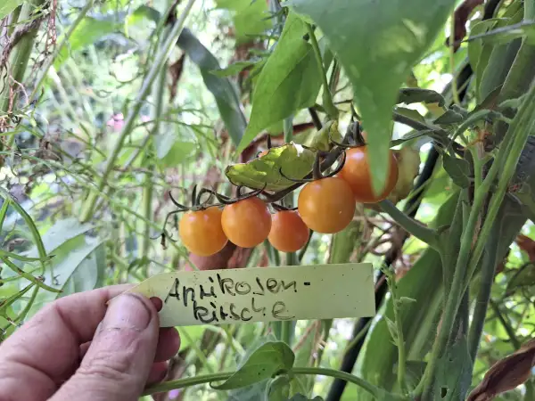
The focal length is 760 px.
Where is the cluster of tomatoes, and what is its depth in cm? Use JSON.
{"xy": [287, 224], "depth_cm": 33.0}
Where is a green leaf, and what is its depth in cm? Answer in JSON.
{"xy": [283, 80], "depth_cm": 33.1}
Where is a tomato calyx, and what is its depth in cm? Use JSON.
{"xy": [317, 169], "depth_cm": 29.7}
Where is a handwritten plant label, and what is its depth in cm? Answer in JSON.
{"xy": [262, 293], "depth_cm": 33.0}
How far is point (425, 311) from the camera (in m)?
0.40
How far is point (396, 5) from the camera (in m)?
0.22
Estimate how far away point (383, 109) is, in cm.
20.6
